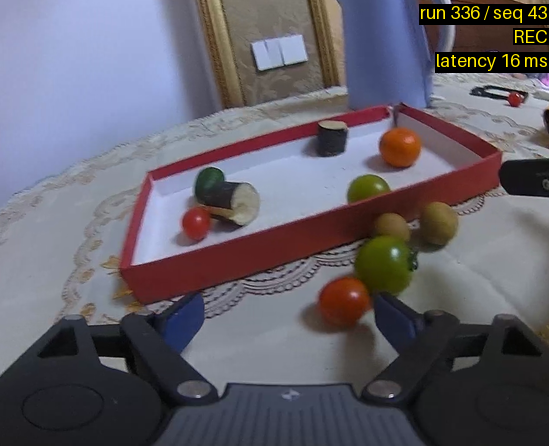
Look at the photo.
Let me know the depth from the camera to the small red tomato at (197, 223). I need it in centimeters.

about 25.9 centimeters

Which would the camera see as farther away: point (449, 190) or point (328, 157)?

point (328, 157)

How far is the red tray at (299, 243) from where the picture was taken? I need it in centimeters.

about 21.5 centimeters

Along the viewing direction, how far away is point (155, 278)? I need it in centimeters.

about 20.5 centimeters

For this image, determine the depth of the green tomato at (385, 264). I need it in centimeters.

about 16.8 centimeters

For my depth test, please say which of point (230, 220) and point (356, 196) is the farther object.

point (230, 220)

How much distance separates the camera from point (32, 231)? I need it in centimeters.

about 38.8 centimeters

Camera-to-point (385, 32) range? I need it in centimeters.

about 41.3 centimeters

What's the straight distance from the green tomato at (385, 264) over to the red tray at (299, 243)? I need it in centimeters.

about 6.5 centimeters

